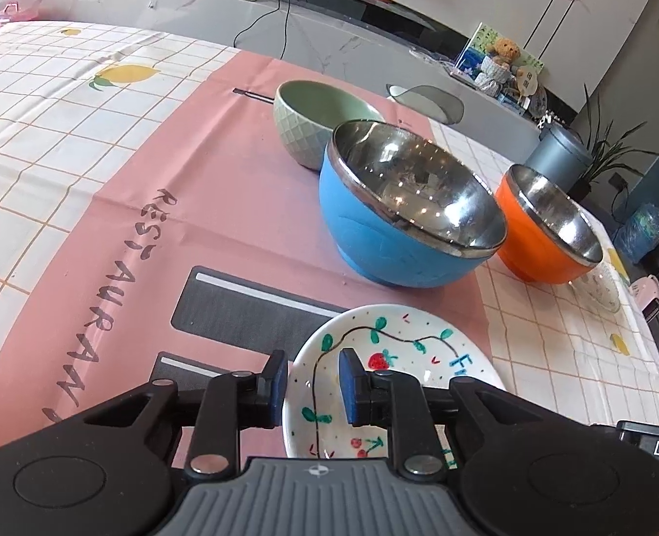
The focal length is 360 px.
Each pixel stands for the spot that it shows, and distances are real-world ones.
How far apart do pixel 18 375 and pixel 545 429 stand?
8.40 inches

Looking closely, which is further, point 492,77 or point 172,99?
point 492,77

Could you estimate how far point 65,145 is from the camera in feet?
0.752

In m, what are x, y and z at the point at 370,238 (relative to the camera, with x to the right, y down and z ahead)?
(0.023, -0.016, 0.203)

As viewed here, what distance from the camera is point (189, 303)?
19.3 centimetres

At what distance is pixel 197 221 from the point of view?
0.760 ft

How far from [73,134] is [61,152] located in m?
0.027

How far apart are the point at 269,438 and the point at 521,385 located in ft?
0.650

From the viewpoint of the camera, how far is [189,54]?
0.402m

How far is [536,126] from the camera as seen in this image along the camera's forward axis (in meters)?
1.438

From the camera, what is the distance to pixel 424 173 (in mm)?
265

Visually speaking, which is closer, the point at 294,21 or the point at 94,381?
the point at 94,381

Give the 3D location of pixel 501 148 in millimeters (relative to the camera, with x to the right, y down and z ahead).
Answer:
(808, -558, 1501)

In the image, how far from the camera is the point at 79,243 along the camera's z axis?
187 mm

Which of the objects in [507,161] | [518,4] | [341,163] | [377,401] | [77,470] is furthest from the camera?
[518,4]

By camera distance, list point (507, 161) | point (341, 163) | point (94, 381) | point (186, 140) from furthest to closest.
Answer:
point (507, 161)
point (186, 140)
point (341, 163)
point (94, 381)

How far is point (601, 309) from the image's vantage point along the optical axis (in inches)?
14.97

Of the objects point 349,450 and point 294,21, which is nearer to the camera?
point 349,450

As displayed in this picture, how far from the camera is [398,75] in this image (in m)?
1.338

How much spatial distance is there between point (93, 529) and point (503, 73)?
1798 mm

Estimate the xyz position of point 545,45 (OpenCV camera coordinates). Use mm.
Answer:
(1067, -1083, 1291)

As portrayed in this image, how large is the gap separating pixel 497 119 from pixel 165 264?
5.308 ft

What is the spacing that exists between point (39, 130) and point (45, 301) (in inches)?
7.38
